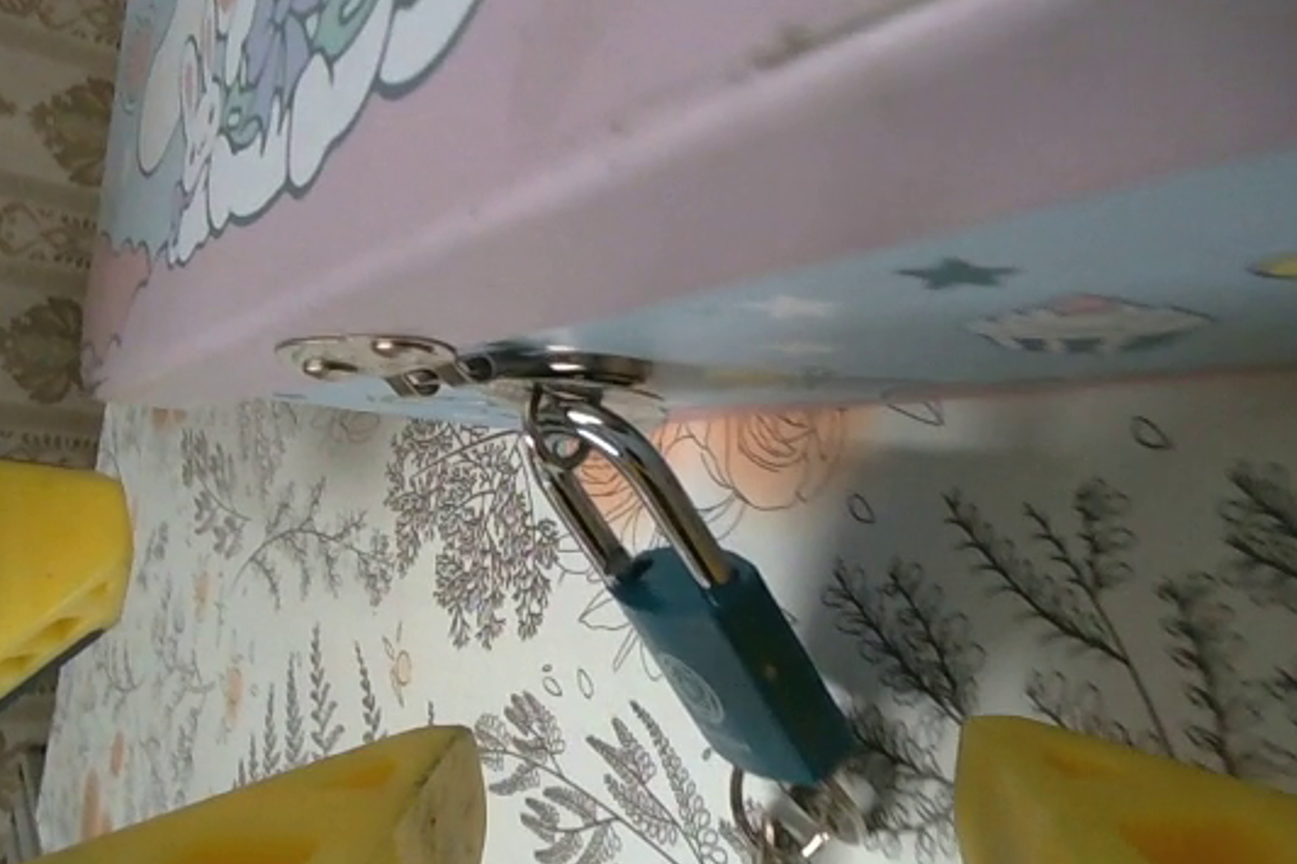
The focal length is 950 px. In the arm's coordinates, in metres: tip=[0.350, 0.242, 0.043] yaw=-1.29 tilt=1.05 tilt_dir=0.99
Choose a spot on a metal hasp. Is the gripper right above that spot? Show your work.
Metal hasp: pixel (470, 363)
Spot straight below the gripper: (820, 755)
Offset right in the image ~ -0.003 m
Offset up in the image ~ 0.036 m
Image right, in the arm's axes = (cos(yaw), sin(yaw)) = (cos(-1.29), sin(-1.29)) = (0.277, -0.961)
Image up, in the arm's axes = (-sin(yaw), cos(yaw)) = (0.961, 0.277)
Move = offset right * image right + offset up * image up = -0.003 * (0.277, -0.961) + 0.036 * (0.961, 0.277) = (0.034, 0.013) m
Target = tip + move = (0.350, 0.242) + (0.034, 0.013) = (0.384, 0.255) m
Distance to move = sqrt(0.034**2 + 0.013**2) = 0.036 m
Lined up (within 0.02 m)? 0.036 >= 0.02, so no
